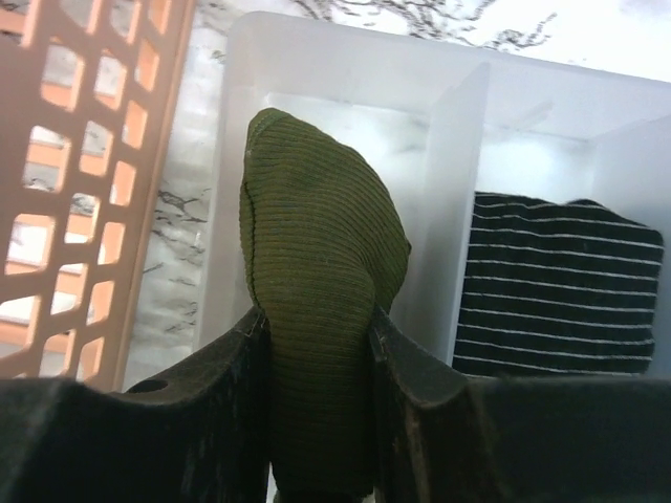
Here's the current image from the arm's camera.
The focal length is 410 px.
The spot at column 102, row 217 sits 13 centimetres from the camera.
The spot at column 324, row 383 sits 11 centimetres from the camera.
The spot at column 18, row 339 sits 16 centimetres from the camera.
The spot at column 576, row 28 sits 17 centimetres from the camera.
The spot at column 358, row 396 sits 11 centimetres from the camera.
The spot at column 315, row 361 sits 11 centimetres from the camera.
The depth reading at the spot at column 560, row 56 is 17 centimetres.
